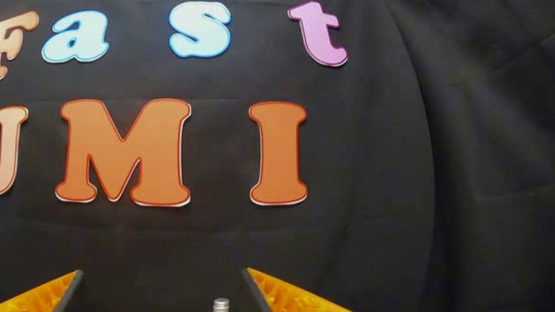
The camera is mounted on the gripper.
point x=338, y=207 camera distance: 86.8 centimeters.
shallower of point x=315, y=203 and point x=132, y=244: Point x=132, y=244.
point x=86, y=127/point x=373, y=279 farther from lens: Point x=373, y=279.
distance from camera to point x=272, y=227: 80.9 centimeters.
point x=357, y=225 observed depth: 87.0 centimeters.
point-to-point distance point x=373, y=279–point x=357, y=225: 20.7 centimeters.
